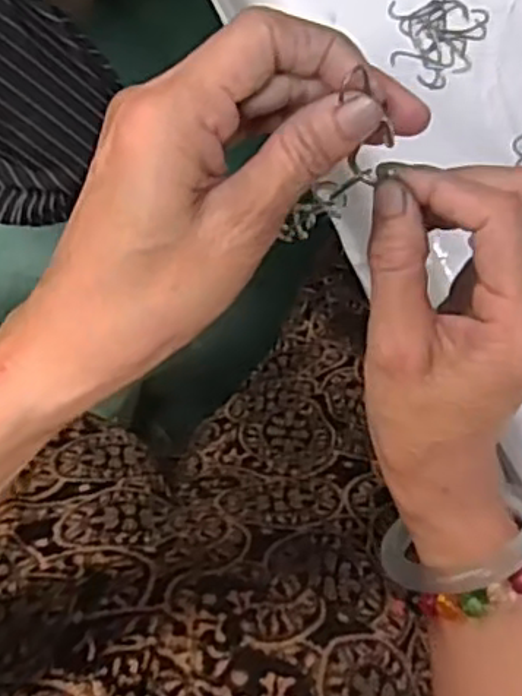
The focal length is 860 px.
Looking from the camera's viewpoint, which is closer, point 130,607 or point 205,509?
point 130,607

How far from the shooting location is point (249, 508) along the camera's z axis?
19.72 inches

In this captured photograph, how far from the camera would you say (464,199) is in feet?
0.866

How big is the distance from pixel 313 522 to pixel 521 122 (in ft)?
0.803

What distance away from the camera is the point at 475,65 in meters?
0.438

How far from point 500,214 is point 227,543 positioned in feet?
0.837

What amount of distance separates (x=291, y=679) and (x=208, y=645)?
0.037 m

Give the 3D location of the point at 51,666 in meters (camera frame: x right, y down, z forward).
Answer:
(-0.083, 0.125, 0.378)

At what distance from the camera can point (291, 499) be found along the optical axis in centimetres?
51.4

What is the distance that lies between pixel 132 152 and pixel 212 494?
1.072ft

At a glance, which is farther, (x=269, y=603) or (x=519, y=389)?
(x=269, y=603)

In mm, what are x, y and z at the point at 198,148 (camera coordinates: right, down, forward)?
(-17, -53, 223)

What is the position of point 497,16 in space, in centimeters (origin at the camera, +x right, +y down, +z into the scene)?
(12.8, -17.8, 43.5)

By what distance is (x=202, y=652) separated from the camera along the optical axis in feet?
1.267

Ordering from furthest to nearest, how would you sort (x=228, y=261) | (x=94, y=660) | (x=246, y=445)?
1. (x=246, y=445)
2. (x=94, y=660)
3. (x=228, y=261)

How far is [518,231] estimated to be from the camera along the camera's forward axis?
0.859ft

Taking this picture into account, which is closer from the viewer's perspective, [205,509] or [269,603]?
[269,603]

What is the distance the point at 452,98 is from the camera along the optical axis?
1.438 ft

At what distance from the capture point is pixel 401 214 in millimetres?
271

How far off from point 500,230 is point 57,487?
1.095 ft

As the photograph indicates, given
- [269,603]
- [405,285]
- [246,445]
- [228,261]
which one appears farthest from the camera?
[246,445]

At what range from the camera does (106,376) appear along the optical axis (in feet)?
0.801

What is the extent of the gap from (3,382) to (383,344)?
11.5 cm
